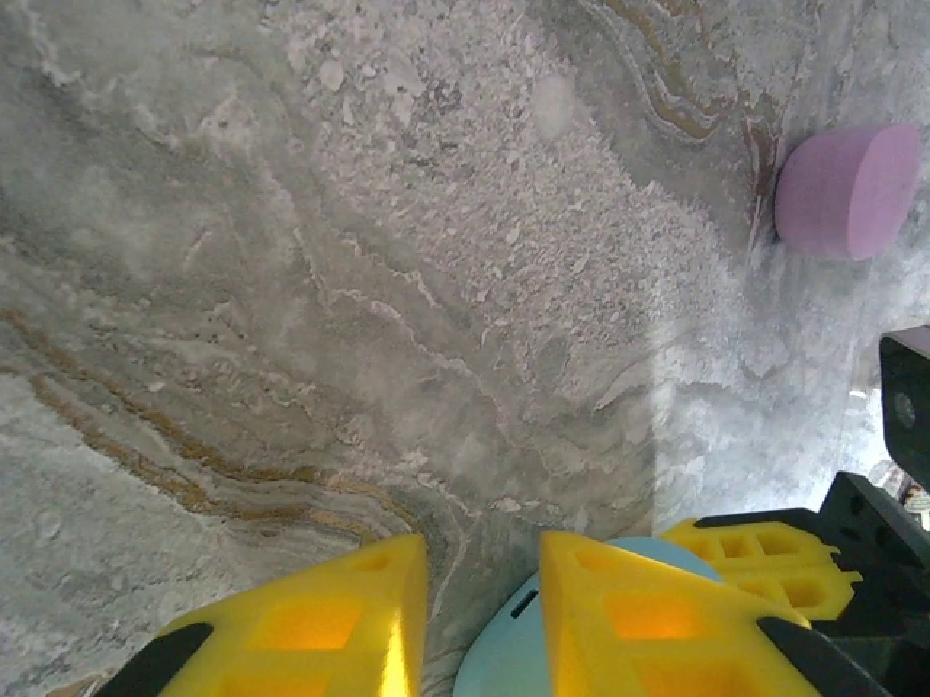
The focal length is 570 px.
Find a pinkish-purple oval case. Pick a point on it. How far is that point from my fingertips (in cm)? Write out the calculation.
Where the fingertips would meet: at (480, 563), depth: about 9.3 cm
Pinkish-purple oval case: at (847, 185), depth: about 16.3 cm
Ahead = object depth - fingertip depth = 16.3 - 9.3 = 7.0 cm
Right of the fingertips: about 10.7 cm
Down from the fingertips: about -8.3 cm
Distance = sqrt(ahead^2 + right^2 + down^2) = sqrt(7.0^2 + 10.7^2 + (-8.3)^2) = 15.2 cm
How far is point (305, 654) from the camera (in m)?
0.058
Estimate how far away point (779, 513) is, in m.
0.178
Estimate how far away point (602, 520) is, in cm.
16.3
